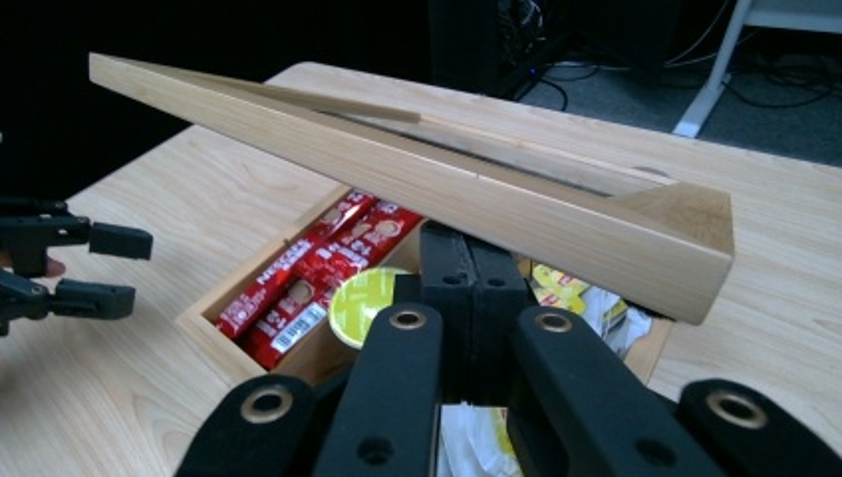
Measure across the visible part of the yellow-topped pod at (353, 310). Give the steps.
Real size ≈ 4.8 cm
Edges: (335, 337), (385, 267)
Size in pixels = √((385 - 335)² + (337 - 267)²) = 86 px
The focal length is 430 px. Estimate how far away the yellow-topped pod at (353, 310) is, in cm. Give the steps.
Distance = focal length · real size / size in pixels = 430 · 4.8 / 86 = 24.0 cm
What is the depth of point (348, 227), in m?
0.28
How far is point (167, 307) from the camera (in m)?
0.36
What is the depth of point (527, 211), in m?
0.09
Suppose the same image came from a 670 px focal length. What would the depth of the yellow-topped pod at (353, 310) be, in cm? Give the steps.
Distance = focal length · real size / size in pixels = 670 · 4.8 / 86 = 37.4 cm
